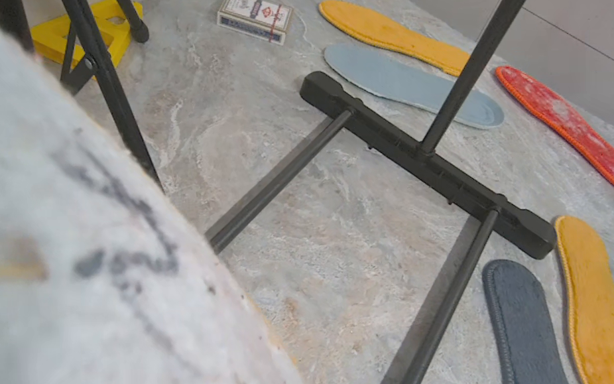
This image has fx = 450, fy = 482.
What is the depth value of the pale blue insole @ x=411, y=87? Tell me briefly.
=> Looks like 60 centimetres.
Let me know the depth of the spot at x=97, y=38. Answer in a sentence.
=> It's about 28 centimetres away.
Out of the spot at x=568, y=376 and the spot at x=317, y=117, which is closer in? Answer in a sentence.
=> The spot at x=568, y=376 is closer to the camera.
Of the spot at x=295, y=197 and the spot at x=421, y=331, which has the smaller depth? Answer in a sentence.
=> The spot at x=421, y=331 is nearer the lens.
